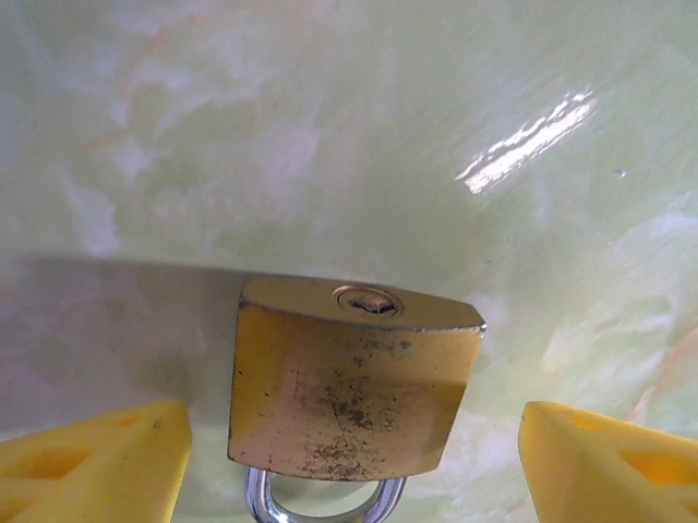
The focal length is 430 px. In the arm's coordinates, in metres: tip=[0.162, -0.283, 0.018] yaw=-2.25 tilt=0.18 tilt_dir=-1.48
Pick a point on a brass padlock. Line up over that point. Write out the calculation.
Brass padlock: pixel (354, 398)
Going straight down, the gripper lands at: (353, 395)
Gap right in the image: about -0.001 m
Gap up in the image: about 0.008 m
Image right, in the arm's axes = (cos(yaw), sin(yaw)) = (cos(-2.25), sin(-2.25)) = (-0.628, -0.778)
Image up, in the arm's axes = (-sin(yaw), cos(yaw)) = (0.778, -0.628)
Move = gap right * image right + gap up * image up = -0.001 * (-0.628, -0.778) + 0.008 * (0.778, -0.628) = (0.007, -0.004) m
Goal = tip + move = (0.162, -0.283) + (0.007, -0.004) = (0.169, -0.287) m
Length of the move = sqrt(0.007^2 + (-0.004)^2) = 0.008 m
Lined up to begin with (within 0.02 m)? 0.008 < 0.02, so yes
